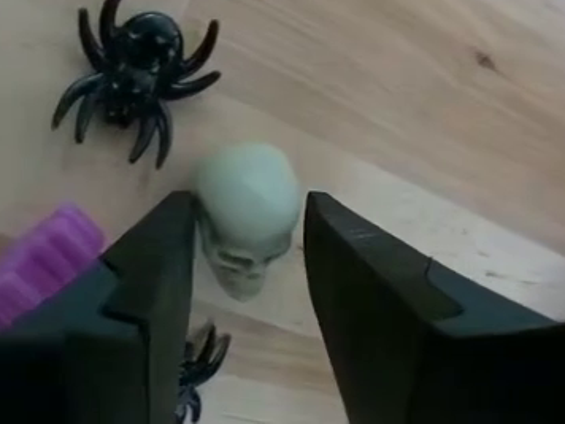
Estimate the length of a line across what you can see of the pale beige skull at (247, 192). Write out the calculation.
Physical span ~ 3.2 cm
Endpoints: (239, 143), (262, 284)
Apparent span = sqrt((262 - 239)**2 + (284 - 143)**2) = 143 px
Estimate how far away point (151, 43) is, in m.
0.097
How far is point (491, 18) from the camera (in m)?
0.116
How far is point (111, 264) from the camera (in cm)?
7.3
